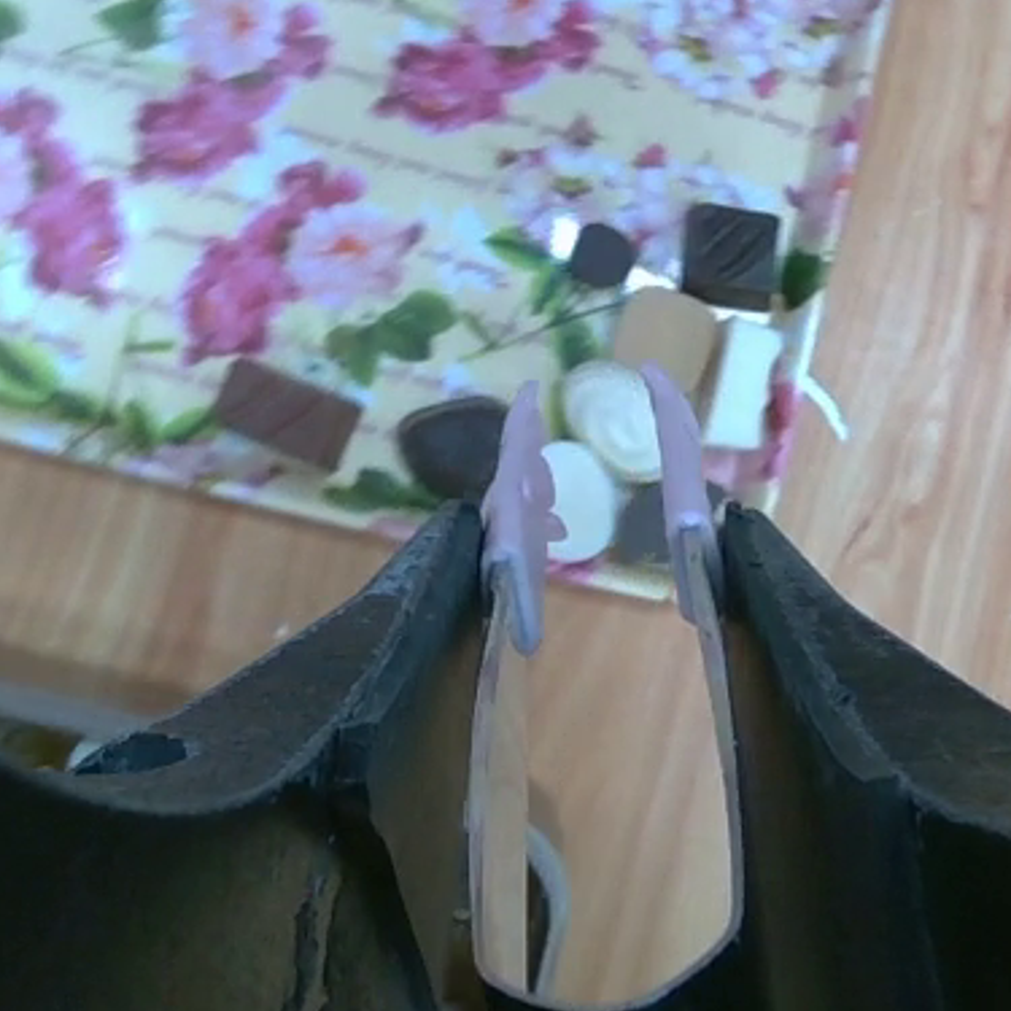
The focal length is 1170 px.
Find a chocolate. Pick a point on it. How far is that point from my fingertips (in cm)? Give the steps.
Where the fingertips would meet: at (603, 528), depth ~ 14.9 cm
Chocolate: at (295, 419), depth ~ 31.0 cm
Ahead = object depth - fingertip depth = 31.0 - 14.9 = 16.1 cm
Right of the fingertips ~ -8.3 cm
Down from the fingertips ~ -1.0 cm
Distance = sqrt(ahead**2 + right**2 + down**2) = sqrt(16.1**2 + (-8.3)**2 + (-1.0)**2) = 18.1 cm
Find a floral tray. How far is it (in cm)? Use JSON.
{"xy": [270, 17], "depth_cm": 33.4}
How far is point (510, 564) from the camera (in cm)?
13.5
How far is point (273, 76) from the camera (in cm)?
33.1
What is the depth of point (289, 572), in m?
0.320
